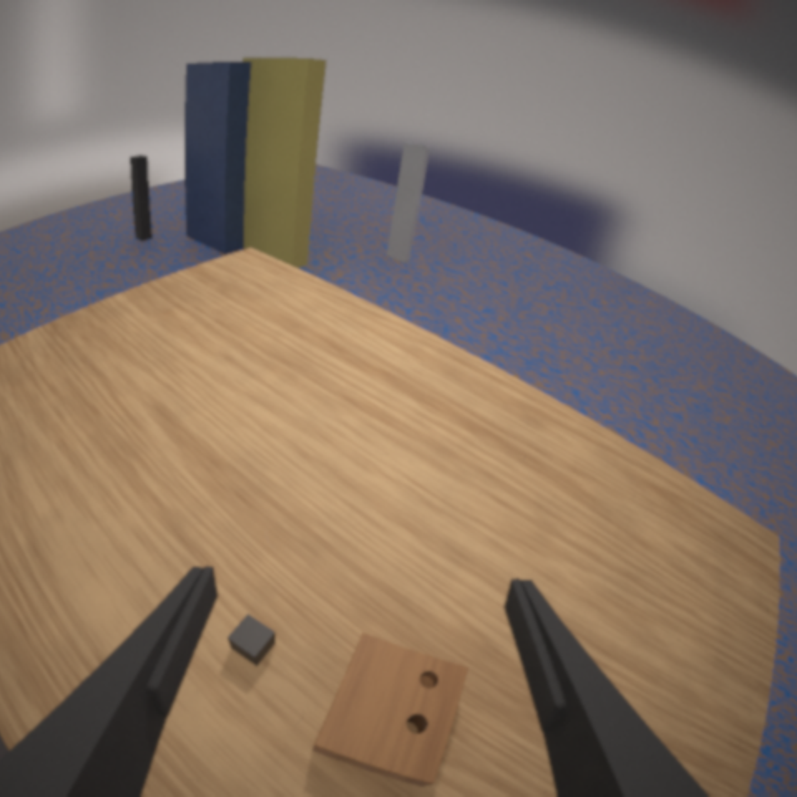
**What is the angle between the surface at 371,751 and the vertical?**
approx. 90°

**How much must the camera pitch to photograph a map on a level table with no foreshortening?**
approx. 52°

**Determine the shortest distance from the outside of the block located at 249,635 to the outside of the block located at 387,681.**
approx. 5 centimeters

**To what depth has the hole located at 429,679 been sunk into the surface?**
approx. 1 centimeter

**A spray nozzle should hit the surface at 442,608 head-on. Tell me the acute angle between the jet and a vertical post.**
approx. 0°

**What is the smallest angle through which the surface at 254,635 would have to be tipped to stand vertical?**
approx. 90°

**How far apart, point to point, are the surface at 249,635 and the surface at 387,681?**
approx. 9 centimeters

